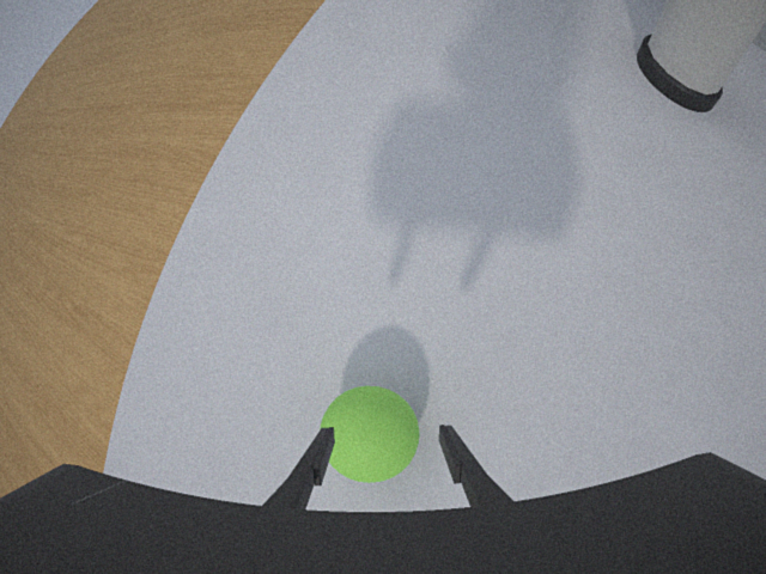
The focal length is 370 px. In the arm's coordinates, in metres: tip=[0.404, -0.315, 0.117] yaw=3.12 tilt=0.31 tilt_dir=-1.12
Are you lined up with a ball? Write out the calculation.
Ball: pixel (371, 433)
Spot straight below the gripper: (398, 425)
Gap right in the image: about -0.011 m
Gap up in the image: about -0.002 m
Image right, in the arm's axes = (cos(yaw), sin(yaw)) = (cos(3.12), sin(3.12)) = (-1.000, 0.022)
Image up, in the arm's axes = (-sin(yaw), cos(yaw)) = (-0.022, -1.000)
Move = gap right * image right + gap up * image up = -0.011 * (-1.000, 0.022) + (-0.002) * (-0.022, -1.000) = (0.011, 0.002) m
New position = tip + move = (0.404, -0.315) + (0.011, 0.002) = (0.415, -0.313) m
Length of the move = sqrt(0.011^2 + 0.002^2) = 0.011 m
Lined up (within 0.02 m)? 0.011 < 0.02, so yes
